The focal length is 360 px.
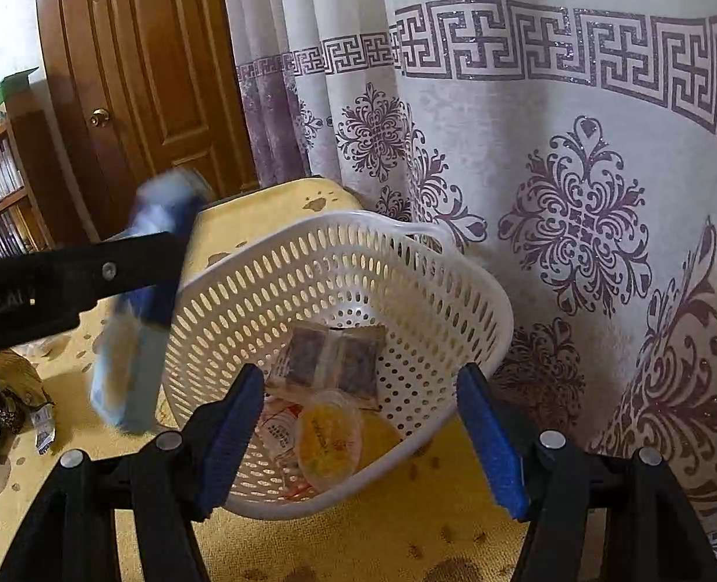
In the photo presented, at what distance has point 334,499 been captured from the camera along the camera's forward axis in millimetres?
104

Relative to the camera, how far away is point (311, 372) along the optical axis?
0.194 meters

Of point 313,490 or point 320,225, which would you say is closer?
point 313,490

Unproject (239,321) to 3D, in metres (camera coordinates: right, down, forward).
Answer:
(-0.081, 0.021, 0.233)

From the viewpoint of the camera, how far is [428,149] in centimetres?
22.1

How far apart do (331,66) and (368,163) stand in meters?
0.150

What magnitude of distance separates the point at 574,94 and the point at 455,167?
94 millimetres

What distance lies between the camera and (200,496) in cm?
6.3

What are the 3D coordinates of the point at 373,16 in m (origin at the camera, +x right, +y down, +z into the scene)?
(0.019, -0.351, 0.358)

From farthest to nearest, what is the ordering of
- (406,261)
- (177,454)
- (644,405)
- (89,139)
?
(89,139), (406,261), (644,405), (177,454)

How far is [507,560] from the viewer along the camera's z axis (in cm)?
11.5

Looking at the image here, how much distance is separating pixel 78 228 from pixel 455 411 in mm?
1571

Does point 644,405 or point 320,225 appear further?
point 320,225

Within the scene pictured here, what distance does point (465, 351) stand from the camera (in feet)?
0.619

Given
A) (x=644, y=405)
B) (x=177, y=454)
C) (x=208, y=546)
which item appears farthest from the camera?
(x=208, y=546)

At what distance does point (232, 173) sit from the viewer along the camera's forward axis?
125.5 centimetres

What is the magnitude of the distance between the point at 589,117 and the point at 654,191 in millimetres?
61

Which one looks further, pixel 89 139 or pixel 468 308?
pixel 89 139

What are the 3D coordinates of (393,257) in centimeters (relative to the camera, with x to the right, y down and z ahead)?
(2.2, -2.1, 22.7)

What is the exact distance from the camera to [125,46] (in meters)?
0.847

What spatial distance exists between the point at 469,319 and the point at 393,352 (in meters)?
0.065

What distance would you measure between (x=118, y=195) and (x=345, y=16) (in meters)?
1.245

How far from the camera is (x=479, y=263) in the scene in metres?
0.236
